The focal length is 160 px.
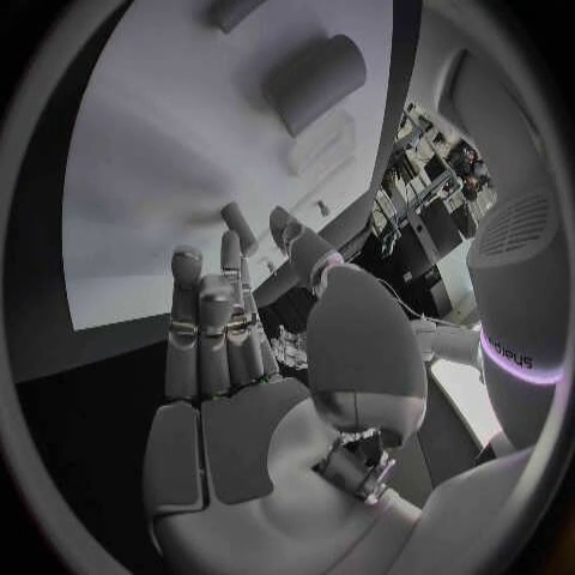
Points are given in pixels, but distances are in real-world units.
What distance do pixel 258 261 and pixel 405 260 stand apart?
4.124ft

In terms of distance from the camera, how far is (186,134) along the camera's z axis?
69 millimetres

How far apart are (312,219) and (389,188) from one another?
1.237 metres

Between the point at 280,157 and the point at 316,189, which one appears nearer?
the point at 280,157

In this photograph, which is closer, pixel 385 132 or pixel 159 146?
pixel 159 146

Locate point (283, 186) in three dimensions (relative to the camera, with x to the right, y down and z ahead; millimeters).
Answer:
(0, -89, 167)

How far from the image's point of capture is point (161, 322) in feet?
0.826

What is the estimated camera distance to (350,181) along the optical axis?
0.784 feet

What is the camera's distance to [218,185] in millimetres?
114

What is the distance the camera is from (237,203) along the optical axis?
0.144 metres

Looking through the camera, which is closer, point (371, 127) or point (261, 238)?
point (371, 127)

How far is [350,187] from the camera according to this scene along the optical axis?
259mm

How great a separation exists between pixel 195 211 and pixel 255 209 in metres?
0.069

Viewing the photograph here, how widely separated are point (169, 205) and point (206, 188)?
30 millimetres

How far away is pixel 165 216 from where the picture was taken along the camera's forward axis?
10.1 centimetres

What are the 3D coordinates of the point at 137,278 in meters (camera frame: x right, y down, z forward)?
(-0.151, -0.007, 0.128)

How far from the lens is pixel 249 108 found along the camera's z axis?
8.0cm

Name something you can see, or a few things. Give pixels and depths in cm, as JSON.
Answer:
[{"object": "board", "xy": [156, 157], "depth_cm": 6.5}]
